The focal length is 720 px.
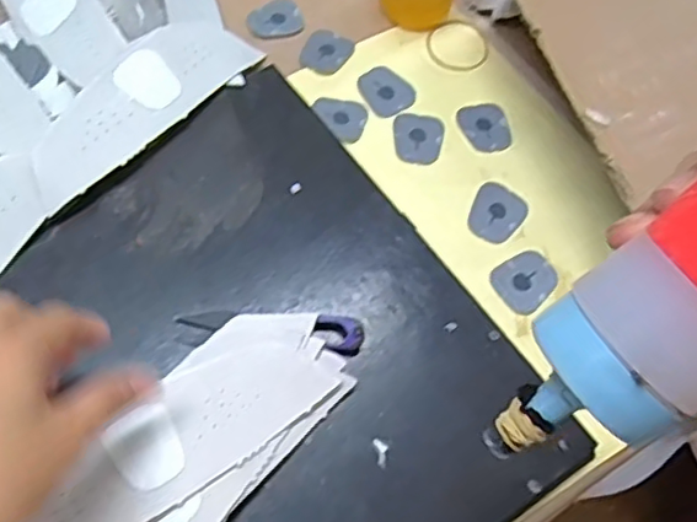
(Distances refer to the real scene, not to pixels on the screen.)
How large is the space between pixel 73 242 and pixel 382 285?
18.1cm

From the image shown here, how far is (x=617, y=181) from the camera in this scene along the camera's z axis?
432mm

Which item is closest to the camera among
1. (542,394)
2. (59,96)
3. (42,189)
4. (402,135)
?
(542,394)

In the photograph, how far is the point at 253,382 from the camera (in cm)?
36.6

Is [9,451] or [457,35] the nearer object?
[9,451]

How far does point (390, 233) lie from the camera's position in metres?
0.438

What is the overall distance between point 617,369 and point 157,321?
0.261 m

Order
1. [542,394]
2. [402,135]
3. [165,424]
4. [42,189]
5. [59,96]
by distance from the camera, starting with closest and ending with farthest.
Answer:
[542,394], [165,424], [42,189], [59,96], [402,135]

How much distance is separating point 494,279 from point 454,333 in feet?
0.202

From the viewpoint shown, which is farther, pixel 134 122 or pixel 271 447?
pixel 134 122

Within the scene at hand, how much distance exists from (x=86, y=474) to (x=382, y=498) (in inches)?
5.85

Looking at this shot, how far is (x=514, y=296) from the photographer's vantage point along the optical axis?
0.453 metres

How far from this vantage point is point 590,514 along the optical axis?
1178 mm

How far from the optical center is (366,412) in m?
0.388

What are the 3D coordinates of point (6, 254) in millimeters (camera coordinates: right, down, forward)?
(-194, -4, 390)

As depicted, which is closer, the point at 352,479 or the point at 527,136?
the point at 352,479

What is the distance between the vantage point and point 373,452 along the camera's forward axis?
14.95 inches

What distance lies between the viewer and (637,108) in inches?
17.77

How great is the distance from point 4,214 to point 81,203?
0.044 metres

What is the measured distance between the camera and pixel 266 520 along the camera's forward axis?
1.173ft

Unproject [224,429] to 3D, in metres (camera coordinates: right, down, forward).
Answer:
(-0.062, 0.084, 0.353)

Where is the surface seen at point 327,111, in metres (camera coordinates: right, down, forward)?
(-0.015, -0.103, 0.498)
